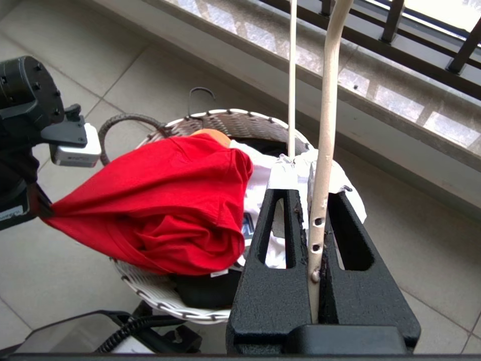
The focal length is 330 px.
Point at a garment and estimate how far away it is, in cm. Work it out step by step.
Position in the image: (154, 212)
Edges: (140, 266), (153, 142)
Span in the image = sqrt((153 - 140)^2 + (266 - 142)^2) = 125 px
Physical span: about 16.8 cm
Distance from the camera = focal length * physical span / span in the image = 330 * 16.8 / 125 = 44.4 cm
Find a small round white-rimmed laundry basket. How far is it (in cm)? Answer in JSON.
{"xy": [240, 123], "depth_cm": 57.7}
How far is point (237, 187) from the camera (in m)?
0.443
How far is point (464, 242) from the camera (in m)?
0.758
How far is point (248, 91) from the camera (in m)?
0.923
